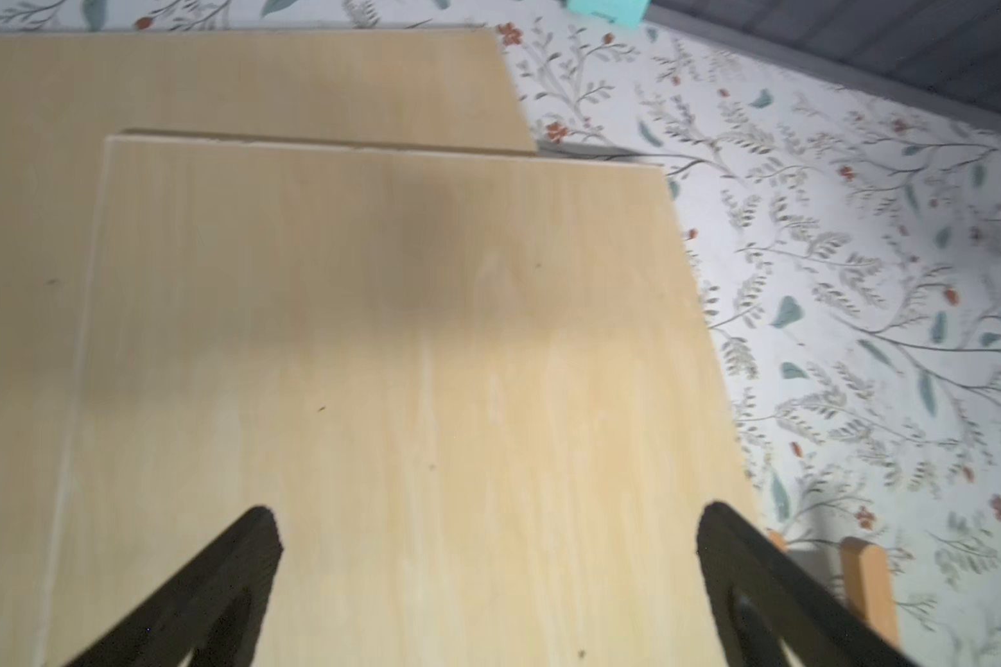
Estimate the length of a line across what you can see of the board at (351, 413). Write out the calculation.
Physical size ≈ 30.1 cm
Edges: (79, 400), (734, 433)
Size in the image = sqrt((734 - 79)^2 + (433 - 400)^2) = 656 px
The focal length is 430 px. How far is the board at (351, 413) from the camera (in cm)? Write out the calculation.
Distance = focal length * physical size / size in the image = 430 * 30.1 / 656 = 19.7 cm
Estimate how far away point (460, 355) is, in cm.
20.9
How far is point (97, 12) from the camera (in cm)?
24.1
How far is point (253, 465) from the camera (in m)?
0.17
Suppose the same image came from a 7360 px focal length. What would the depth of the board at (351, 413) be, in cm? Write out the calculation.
Distance = focal length * physical size / size in the image = 7360 * 30.1 / 656 = 337.7 cm
